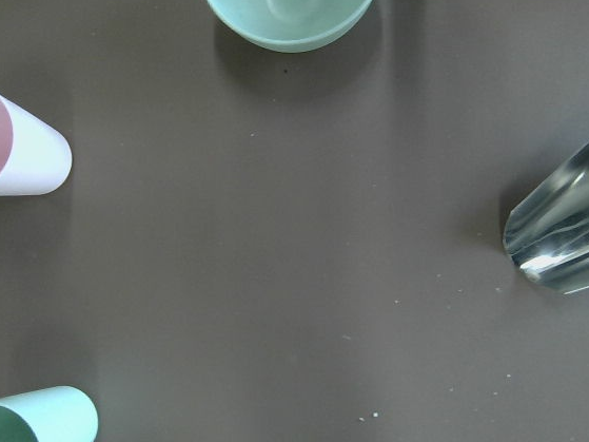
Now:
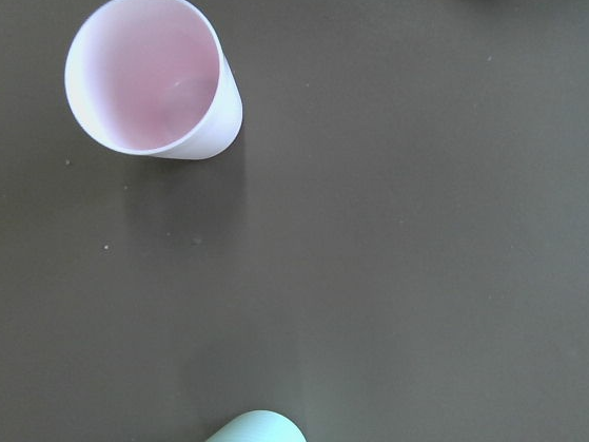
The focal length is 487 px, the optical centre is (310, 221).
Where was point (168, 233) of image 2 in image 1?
[13, 247]
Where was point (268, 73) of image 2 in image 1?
[95, 133]
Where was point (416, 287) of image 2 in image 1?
[186, 301]
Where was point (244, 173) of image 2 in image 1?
[72, 206]
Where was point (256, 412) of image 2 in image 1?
[61, 387]
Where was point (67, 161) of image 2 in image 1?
out of view
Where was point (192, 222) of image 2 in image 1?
[31, 240]
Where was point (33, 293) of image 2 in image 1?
out of view
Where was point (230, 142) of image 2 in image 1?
[62, 182]
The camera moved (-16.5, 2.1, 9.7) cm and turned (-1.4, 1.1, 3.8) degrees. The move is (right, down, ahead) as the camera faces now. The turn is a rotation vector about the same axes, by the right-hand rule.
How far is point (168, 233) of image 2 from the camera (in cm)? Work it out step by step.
Same point in image 1: (13, 247)
Lens distortion: small
Without the rotation = (13, 247) rotated by (1.4, -1.1, -3.8) degrees = (3, 255)
Shift in x = 3 - 168 = -165 px
Pixels from centre = 3 - 310 = -307 px
Depth = (focal length · move right - pixels from centre · move ahead) / shift = (487 · (-16.5) - (-307) · 9.7) / (-165) = (-8035.5 - (-2977.9)) / (-165) = -5057.6 / (-165) = 30.7 cm
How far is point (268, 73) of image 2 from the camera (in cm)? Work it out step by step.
Same point in image 1: (95, 133)
Lens distortion: small
Without the rotation = (95, 133) rotated by (1.4, -1.1, -3.8) degrees = (77, 135)
Shift in x = 77 - 268 = -191 px
Pixels from centre = 77 - 310 = -233 px
Depth = (focal length · move right - pixels from centre · move ahead) / shift = (487 · (-16.5) - (-233) · 9.7) / (-191) = (-8035.5 - (-2260.1)) / (-191) = -5775.4 / (-191) = 30.2 cm
